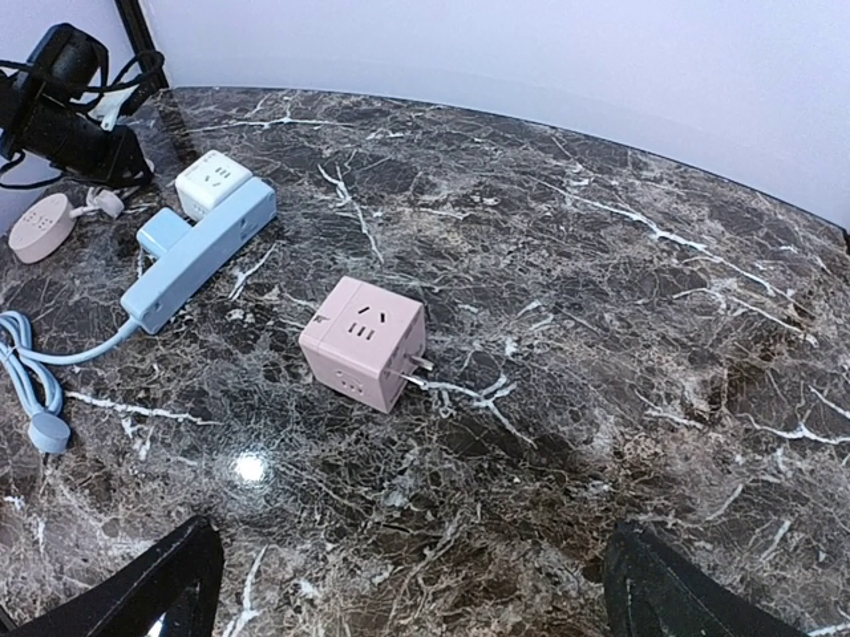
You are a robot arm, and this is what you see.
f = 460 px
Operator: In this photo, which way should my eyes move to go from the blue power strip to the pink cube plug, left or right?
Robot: right
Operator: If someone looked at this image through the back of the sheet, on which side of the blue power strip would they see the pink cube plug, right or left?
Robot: left
